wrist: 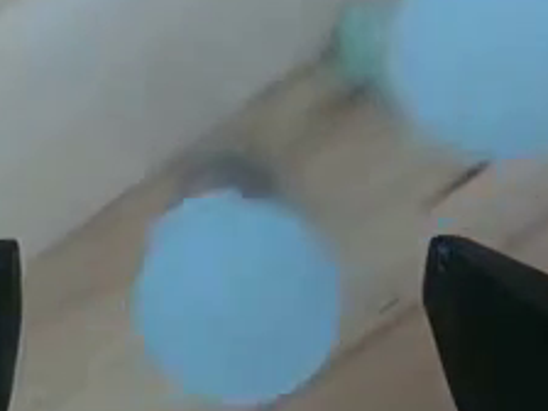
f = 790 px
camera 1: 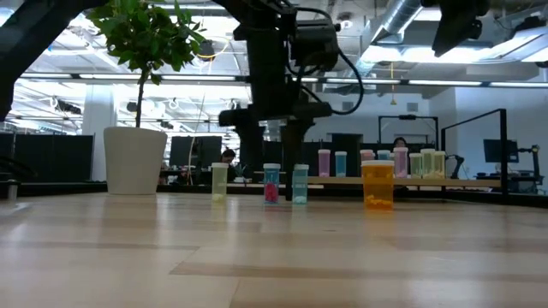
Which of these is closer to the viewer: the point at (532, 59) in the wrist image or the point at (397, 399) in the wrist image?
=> Pretty sure it's the point at (532, 59) in the wrist image.
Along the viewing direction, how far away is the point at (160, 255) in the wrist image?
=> Depth: 4 inches.
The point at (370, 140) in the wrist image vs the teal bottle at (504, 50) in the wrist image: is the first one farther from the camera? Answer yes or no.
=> yes
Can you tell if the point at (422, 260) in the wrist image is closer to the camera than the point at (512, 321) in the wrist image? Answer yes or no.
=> no
